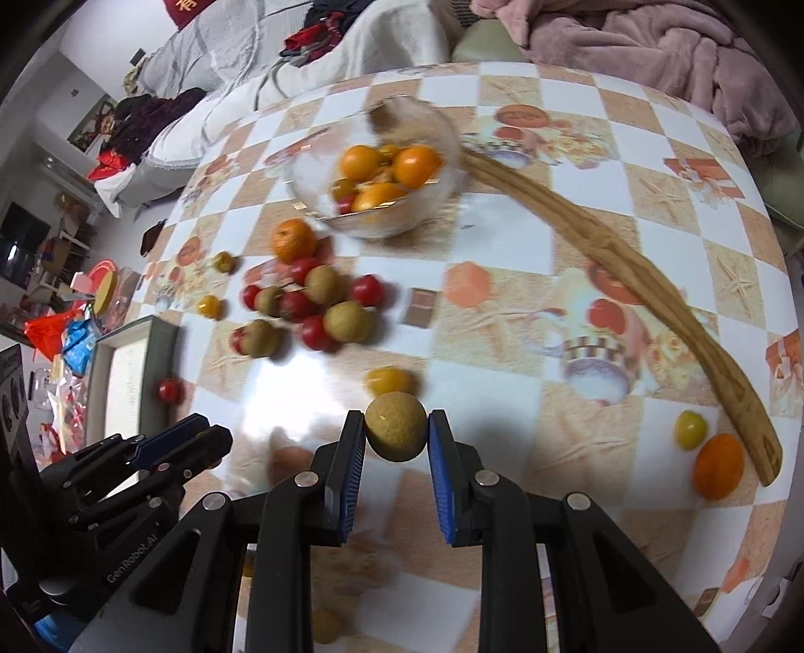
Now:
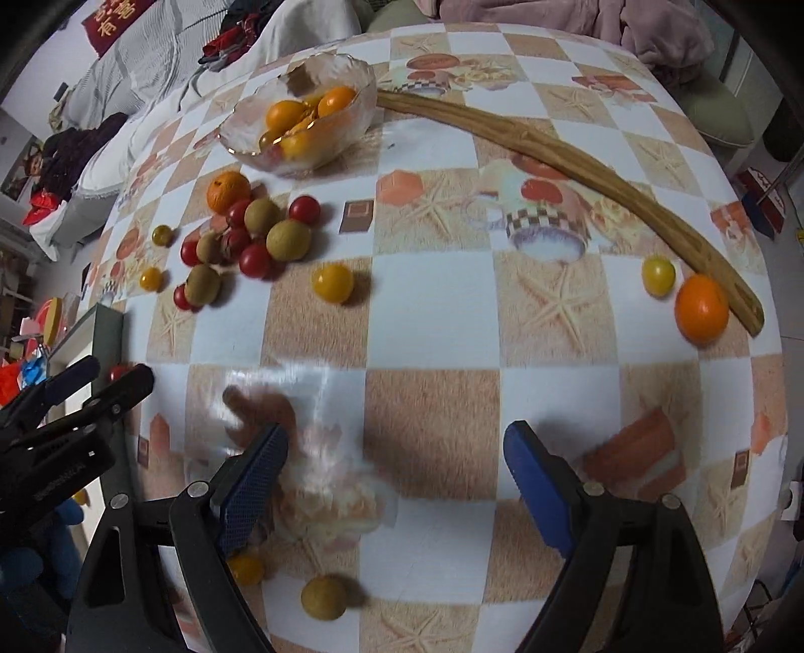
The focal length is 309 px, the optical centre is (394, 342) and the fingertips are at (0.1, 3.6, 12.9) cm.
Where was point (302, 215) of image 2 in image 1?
[366, 297]
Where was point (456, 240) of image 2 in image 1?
[509, 361]
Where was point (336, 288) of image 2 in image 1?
[388, 393]
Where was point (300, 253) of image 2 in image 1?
[359, 338]
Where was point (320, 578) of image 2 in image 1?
[325, 610]
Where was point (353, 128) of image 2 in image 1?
[430, 202]
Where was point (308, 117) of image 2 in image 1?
[384, 175]
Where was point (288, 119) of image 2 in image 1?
[363, 171]
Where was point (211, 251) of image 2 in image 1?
[271, 308]
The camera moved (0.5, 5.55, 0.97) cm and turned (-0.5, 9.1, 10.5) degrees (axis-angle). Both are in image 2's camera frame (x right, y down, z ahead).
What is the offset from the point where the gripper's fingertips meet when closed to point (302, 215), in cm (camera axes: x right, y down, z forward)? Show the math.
In image 1: (366, 297)
Lens distortion: too large to triangulate
Estimated depth ≈ 17.1 cm
Right of the camera ≈ -5.6 cm
Down from the camera ≈ -7.8 cm
Offset = (right, down, depth) − fingertips = (-5.6, -7.8, 17.1) − (0.1, 3.6, 12.9) = (-5.7, -11.4, 4.2) cm
Is that point where the fingertips would close? no
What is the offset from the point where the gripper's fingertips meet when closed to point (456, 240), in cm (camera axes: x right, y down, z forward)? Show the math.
In image 1: (509, 361)
Lens distortion: small
Without the rotation = (509, 361) rotated by (0.5, -9.1, -10.5) degrees = (457, 342)
Disparity in y = 342 − 240 = 102 px
Pixels from centre = 342 − 342 = 0 px
Depth = (focal length × move down − pixels from centre × move ahead) / disparity = (309 × 5.55 − 0 × 0.97) / 102 = (1714.95 − 0) / 102 = 1714.95 / 102 = 16.8 cm
Right of the camera ≈ 3.5 cm
Down from the camera ≈ -5.9 cm
Offset = (right, down, depth) − fingertips = (3.5, -5.9, 16.8) − (0.1, 3.6, 12.9) = (3.4, -9.5, 3.9) cm
Is that point where the fingertips would close? no
